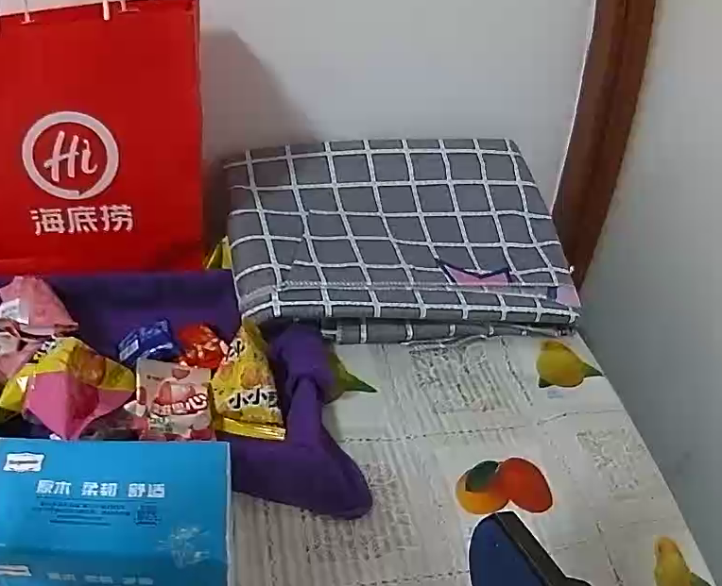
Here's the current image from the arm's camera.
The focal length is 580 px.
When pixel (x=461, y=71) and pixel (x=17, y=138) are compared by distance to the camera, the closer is pixel (x=17, y=138).
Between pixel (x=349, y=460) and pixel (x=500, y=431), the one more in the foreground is pixel (x=349, y=460).
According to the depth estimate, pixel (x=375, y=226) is fifty-eight centimetres from the camera.
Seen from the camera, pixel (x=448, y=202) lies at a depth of sixty-two centimetres.
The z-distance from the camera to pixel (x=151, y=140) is forty-five centimetres.
